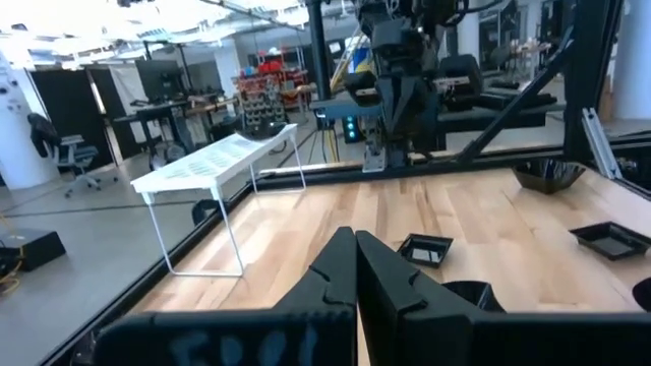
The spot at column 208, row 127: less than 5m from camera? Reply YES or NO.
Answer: YES.
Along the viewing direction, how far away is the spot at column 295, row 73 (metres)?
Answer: Its depth is about 4.005m.
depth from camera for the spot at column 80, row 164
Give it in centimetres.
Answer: Roughly 432.2cm.
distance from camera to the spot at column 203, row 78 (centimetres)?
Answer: About 419.9cm from the camera.
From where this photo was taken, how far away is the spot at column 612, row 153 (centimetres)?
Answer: Roughly 58.6cm from the viewpoint.
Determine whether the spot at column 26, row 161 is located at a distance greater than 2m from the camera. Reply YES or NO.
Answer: YES.
